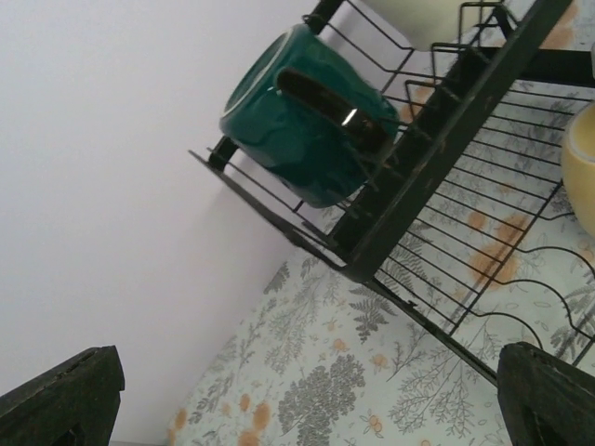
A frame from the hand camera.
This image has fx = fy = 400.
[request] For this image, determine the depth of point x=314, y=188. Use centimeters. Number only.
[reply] 25.6
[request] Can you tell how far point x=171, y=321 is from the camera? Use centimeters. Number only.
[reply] 55.6
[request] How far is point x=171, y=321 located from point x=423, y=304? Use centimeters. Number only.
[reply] 33.8
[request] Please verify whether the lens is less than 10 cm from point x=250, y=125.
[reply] No
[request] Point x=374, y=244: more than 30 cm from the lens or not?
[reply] No
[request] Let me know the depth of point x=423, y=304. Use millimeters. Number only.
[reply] 425
